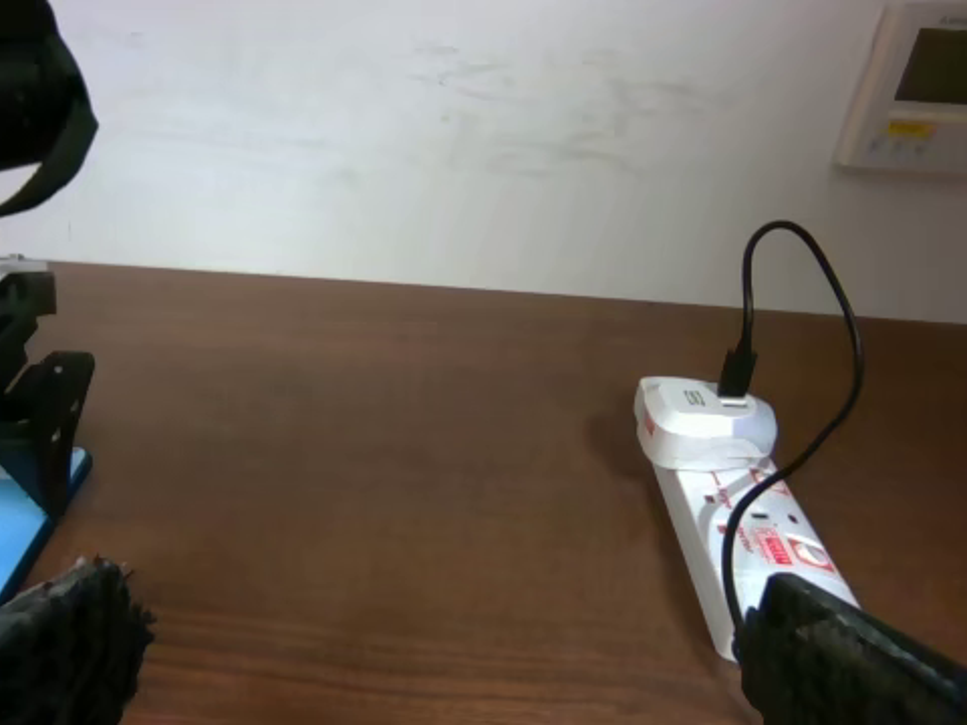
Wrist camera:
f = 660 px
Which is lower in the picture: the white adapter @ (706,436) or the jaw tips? the jaw tips
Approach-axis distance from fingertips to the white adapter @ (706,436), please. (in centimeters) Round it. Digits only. 23
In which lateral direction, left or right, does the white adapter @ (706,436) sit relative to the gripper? right
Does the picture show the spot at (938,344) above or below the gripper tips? above
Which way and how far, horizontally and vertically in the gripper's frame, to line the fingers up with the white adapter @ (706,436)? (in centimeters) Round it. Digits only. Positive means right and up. [14, -11]
